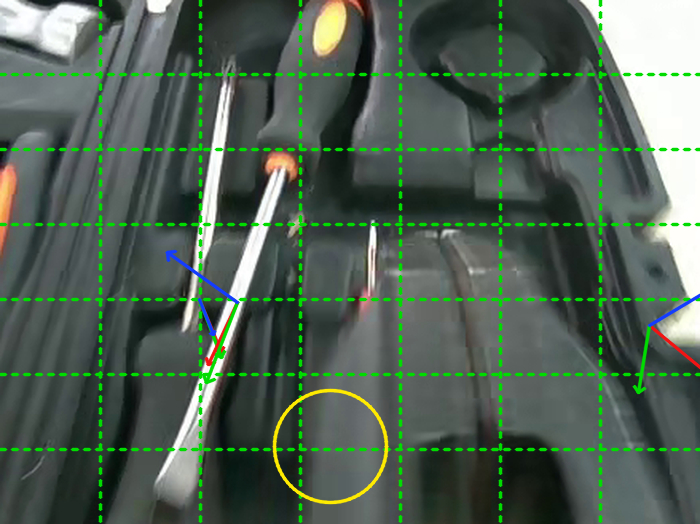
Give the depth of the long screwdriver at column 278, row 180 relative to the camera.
17.0cm
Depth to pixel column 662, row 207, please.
16.3cm
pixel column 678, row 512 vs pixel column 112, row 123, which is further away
pixel column 112, row 123
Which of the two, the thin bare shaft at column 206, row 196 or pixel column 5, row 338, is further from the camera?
the thin bare shaft at column 206, row 196
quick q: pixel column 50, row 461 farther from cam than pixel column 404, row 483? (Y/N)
Y
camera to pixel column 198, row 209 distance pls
17.8cm
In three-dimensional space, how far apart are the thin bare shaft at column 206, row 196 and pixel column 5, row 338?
5.8cm
